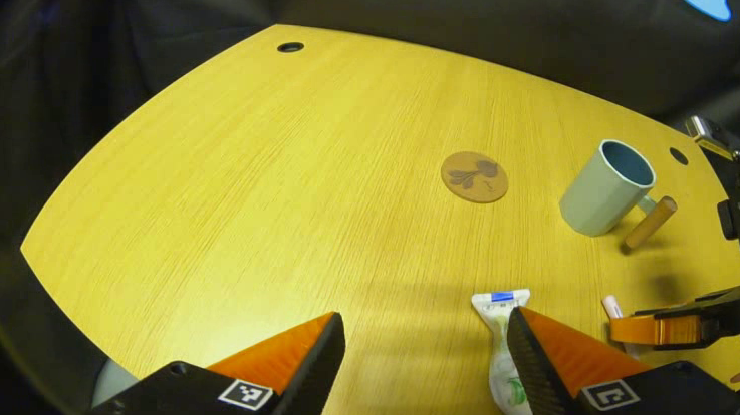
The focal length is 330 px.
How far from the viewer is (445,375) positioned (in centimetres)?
22.3

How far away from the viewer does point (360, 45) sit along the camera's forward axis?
571 mm

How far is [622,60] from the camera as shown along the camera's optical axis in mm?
432

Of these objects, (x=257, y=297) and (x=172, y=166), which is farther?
(x=172, y=166)

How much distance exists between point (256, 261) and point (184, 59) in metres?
0.625

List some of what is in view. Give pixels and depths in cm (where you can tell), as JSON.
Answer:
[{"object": "toothpaste tube", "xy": [502, 338]}, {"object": "cup", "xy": [604, 187], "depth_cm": 25.7}, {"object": "yellow wooden table", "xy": [270, 198], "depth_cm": 32.8}]

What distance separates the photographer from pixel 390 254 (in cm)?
29.6

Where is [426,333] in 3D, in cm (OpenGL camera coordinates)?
(4.3, -12.0, -24.7)

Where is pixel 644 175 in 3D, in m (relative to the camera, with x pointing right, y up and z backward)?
(0.289, 0.034, -0.249)

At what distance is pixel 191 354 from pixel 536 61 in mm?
748

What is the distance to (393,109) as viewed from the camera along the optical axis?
43.7 cm

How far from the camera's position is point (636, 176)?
263mm

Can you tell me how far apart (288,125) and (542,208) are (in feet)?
1.115

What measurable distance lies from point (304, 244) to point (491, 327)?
18.7 centimetres

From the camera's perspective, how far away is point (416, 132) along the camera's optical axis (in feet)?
1.342

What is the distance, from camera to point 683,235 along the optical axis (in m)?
0.307

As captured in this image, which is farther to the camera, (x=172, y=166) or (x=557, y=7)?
(x=557, y=7)

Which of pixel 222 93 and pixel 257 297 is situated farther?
pixel 222 93
